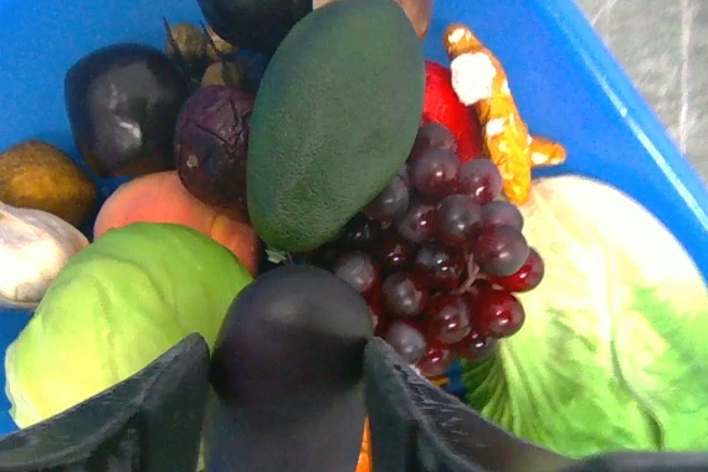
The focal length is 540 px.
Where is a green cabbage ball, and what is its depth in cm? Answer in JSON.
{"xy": [143, 292], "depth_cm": 16.7}
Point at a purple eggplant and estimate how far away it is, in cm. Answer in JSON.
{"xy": [285, 426], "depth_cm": 12.2}
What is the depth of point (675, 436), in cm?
20.0
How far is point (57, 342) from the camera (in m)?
0.161
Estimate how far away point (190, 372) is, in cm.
12.1
